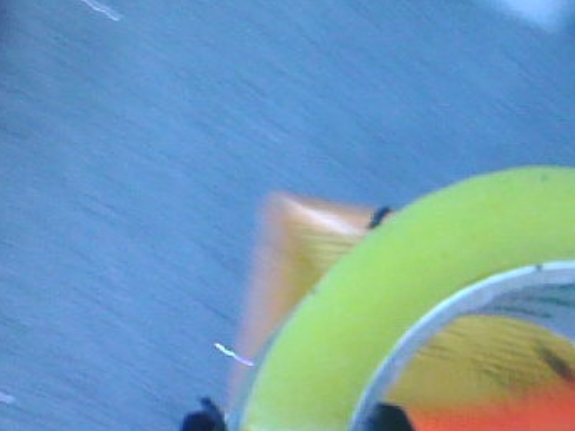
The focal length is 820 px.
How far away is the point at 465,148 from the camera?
475mm

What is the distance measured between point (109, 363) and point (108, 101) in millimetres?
157

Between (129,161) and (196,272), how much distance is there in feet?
0.25

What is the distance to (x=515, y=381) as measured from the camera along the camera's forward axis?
0.38 metres

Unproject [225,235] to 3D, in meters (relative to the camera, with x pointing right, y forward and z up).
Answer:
(-0.033, 0.440, -0.011)

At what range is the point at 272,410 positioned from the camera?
3.86 inches

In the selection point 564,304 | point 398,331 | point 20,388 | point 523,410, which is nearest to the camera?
point 398,331

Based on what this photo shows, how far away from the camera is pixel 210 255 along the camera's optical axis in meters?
0.43

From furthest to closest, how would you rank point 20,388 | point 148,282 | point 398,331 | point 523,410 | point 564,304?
point 148,282 > point 20,388 > point 523,410 > point 564,304 > point 398,331

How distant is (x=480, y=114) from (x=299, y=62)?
111mm

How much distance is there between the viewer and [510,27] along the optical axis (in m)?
0.52

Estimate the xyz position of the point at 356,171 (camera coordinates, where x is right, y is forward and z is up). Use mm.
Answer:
(39, 463, 24)

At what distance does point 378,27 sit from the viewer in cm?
51.1

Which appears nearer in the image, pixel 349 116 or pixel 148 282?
pixel 148 282

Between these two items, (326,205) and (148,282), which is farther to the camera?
(148,282)

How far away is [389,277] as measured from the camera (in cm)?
10.1

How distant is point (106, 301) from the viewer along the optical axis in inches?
16.43

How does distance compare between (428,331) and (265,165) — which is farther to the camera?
(265,165)

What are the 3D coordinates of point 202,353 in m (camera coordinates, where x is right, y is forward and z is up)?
(-0.043, 0.408, -0.069)

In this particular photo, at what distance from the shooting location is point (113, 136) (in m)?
0.46

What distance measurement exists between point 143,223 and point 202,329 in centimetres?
6.8

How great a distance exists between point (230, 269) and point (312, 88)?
126mm
